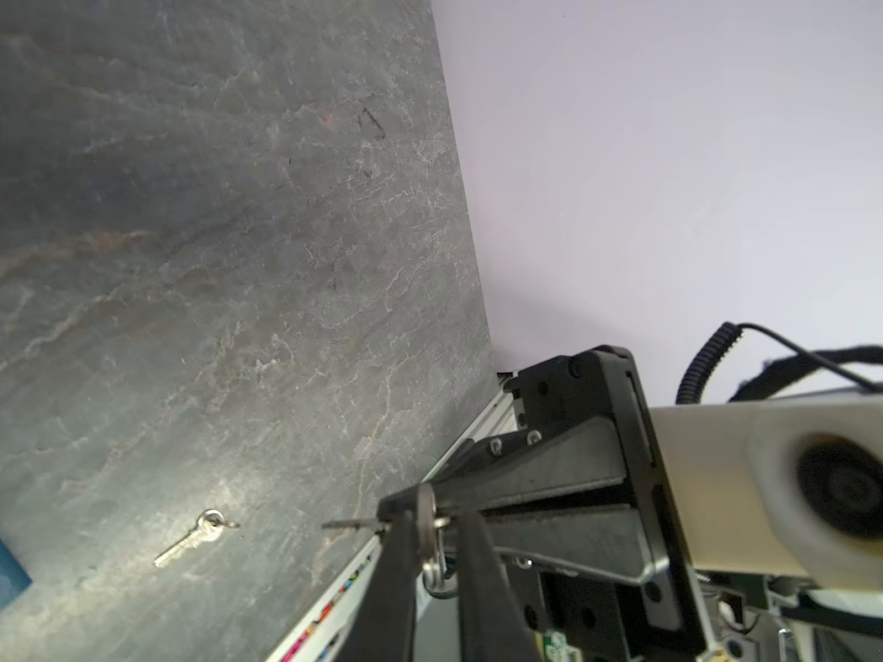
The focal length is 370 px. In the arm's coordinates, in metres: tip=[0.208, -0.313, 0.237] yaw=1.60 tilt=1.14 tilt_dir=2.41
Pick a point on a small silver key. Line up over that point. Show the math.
Small silver key: at (430, 533)
Where the gripper would land: (97, 482)
Gap right in the picture ≈ 0.003 m
Gap up in the picture ≈ 0.001 m
Picture right, in the arm's axes = (cos(yaw), sin(yaw)) = (cos(1.60), sin(1.60)) = (-0.029, 1.000)
Picture up, in the arm's axes = (-sin(yaw), cos(yaw)) = (-1.000, -0.029)
Move = gap right × picture right + gap up × picture up = 0.003 × (-0.029, 1.000) + 0.001 × (-1.000, -0.029) = (-0.001, 0.003) m
Target = tip + move = (0.208, -0.313) + (-0.001, 0.003) = (0.207, -0.310) m
Distance to move = √((-0.001)² + 0.003²) = 0.003 m
Already lined up (within 0.02 m)? 0.003 < 0.02, so yes
